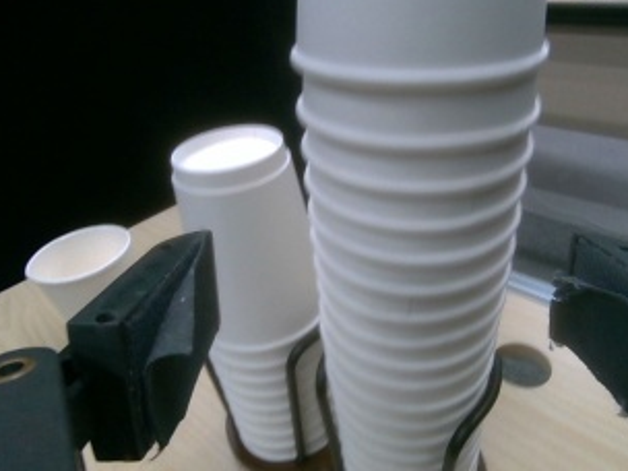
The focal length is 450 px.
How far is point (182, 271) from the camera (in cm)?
8.2
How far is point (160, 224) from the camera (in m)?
0.658
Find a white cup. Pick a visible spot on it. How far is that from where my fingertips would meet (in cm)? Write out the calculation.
Where the fingertips would meet: at (381, 249), depth ≈ 11.2 cm
White cup: at (81, 261), depth ≈ 43.9 cm
Ahead = object depth - fingertip depth = 43.9 - 11.2 = 32.7 cm
Right of the fingertips ≈ -26.9 cm
Down from the fingertips ≈ 3.1 cm
Distance = √(ahead² + right² + down²) = √(32.7² + (-26.9)² + 3.1²) = 42.5 cm
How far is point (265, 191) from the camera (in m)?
0.226
